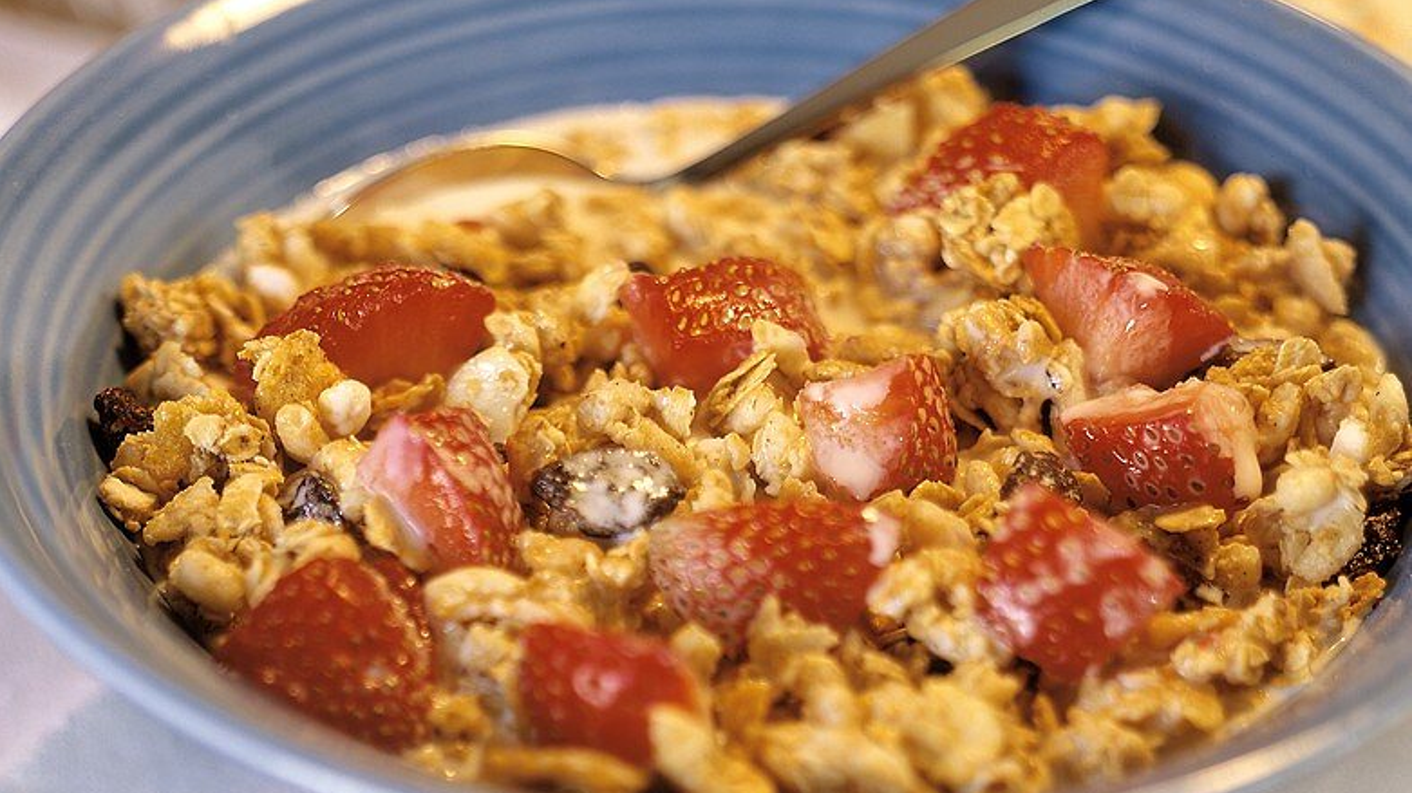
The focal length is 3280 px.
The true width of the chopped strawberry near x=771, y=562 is 0.013 metres.
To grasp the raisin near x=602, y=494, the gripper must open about 0.009 metres.
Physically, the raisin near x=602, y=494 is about 0.014 metres in length.
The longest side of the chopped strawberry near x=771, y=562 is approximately 0.021 metres.
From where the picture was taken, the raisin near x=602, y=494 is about 0.304 metres away.
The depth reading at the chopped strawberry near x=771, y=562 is 0.291 metres.
